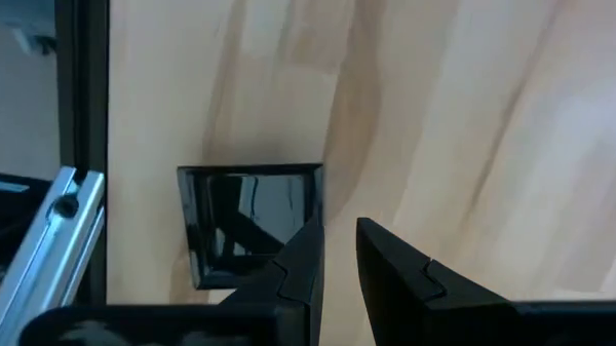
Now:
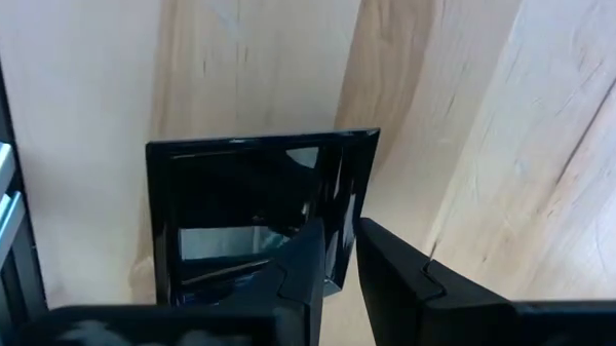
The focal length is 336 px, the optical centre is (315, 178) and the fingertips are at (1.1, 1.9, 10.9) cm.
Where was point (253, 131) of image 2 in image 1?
[264, 161]
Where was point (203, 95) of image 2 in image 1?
[236, 134]
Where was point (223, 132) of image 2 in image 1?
[247, 160]
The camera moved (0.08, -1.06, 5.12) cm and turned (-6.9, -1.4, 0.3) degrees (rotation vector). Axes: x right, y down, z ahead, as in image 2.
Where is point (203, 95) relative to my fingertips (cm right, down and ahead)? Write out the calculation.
Match in image 1: (236, 134)
Lens distortion: small
Without the rotation = (236, 134) rotated by (6.9, 1.4, -0.3) degrees = (243, 93)
Parallax in x = 243 - 203 = 40 px
Pixels from centre = 243 - 315 = -72 px
Depth = (focal length * move right - pixels from centre * move ahead) / parallax = (336 * 0.08 - (-72) * 5.12) / 40 = (26.88 - (-368.64)) / 40 = 395.52 / 40 = 9.9 cm
Right of the camera = (x - centre x) * depth / focal length = (203 - 315) * 9.9 / 336 = -3.3 cm
Down from the camera = (y - centre y) * depth / focal length = (95 - 178) * 9.9 / 336 = -2.4 cm
Offset = (right, down, depth) - fingertips = (-3.3, -2.4, 9.9) - (1.1, 1.9, 10.9) = (-4.4, -4.3, -1.0) cm
Would the fingertips close on that exact spot? no
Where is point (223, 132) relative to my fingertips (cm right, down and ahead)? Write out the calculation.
Match in image 1: (247, 160)
Lens distortion: small
Without the rotation = (247, 160) rotated by (6.9, 1.4, -0.3) degrees = (254, 119)
Parallax in x = 254 - 223 = 31 px
Pixels from centre = 254 - 315 = -61 px
Depth = (focal length * move right - pixels from centre * move ahead) / parallax = (336 * 0.08 - (-61) * 5.12) / 31 = (26.88 - (-312.32)) / 31 = 339.2 / 31 = 10.9 cm
Right of the camera = (x - centre x) * depth / focal length = (223 - 315) * 10.9 / 336 = -3.0 cm
Down from the camera = (y - centre y) * depth / focal length = (132 - 178) * 10.9 / 336 = -1.5 cm
Offset = (right, down, depth) - fingertips = (-3.0, -1.5, 10.9) - (1.1, 1.9, 10.9) = (-4.1, -3.4, 0.0) cm
Would the fingertips close on that exact spot? no
